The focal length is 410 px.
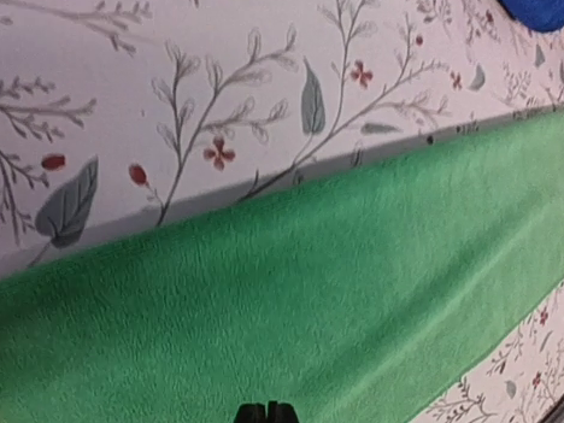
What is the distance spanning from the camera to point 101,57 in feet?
0.437

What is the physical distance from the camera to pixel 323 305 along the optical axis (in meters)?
0.177

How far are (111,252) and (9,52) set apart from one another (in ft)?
0.268

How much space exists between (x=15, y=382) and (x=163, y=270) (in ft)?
0.222

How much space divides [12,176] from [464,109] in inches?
9.73

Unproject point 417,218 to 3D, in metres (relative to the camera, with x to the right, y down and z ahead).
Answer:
(0.071, 0.004, 0.209)

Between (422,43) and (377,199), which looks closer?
(377,199)

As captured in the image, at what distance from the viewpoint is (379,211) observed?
0.632ft

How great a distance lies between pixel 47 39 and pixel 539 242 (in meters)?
0.343

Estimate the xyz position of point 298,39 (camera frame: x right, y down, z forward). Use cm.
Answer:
(0.8, -7.8, 17.6)

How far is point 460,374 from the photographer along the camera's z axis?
23.4 centimetres

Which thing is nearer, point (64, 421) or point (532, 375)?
point (64, 421)

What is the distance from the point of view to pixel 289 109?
17.3 centimetres

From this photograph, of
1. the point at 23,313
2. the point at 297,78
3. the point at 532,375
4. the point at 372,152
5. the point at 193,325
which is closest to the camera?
the point at 23,313

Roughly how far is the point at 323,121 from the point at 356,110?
0.84 inches

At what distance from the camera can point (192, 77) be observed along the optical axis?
0.151 metres

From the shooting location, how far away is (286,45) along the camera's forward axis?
0.173 m

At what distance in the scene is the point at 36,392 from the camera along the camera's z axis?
0.114 metres

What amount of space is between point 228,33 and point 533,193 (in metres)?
0.256

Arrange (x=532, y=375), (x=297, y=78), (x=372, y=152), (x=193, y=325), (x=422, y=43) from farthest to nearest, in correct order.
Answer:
1. (x=532, y=375)
2. (x=422, y=43)
3. (x=372, y=152)
4. (x=297, y=78)
5. (x=193, y=325)

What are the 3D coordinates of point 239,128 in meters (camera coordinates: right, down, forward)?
(-0.017, -0.033, 0.162)

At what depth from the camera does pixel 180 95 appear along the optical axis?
0.489 ft

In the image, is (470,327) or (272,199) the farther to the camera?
(470,327)
